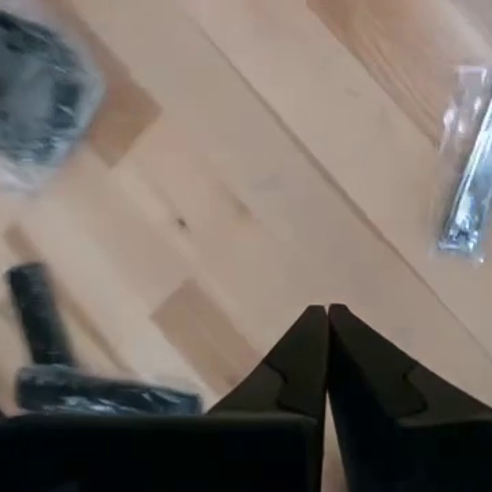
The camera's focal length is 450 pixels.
Relative to the gripper, the bagged nail clipper at (489, 101) is on the right.
The forward distance from the fingertips along the gripper's axis to the bagged nail clipper at (489, 101) is 0.11m.
